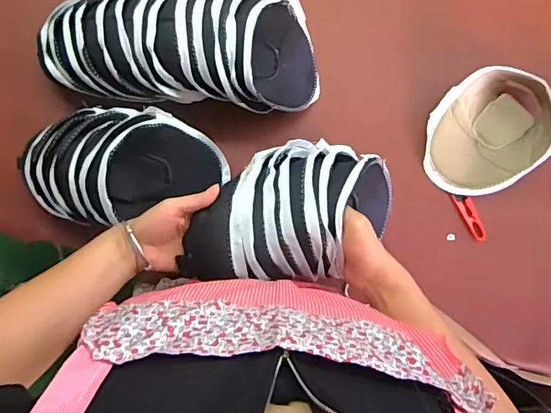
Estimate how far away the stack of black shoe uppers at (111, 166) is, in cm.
68.4
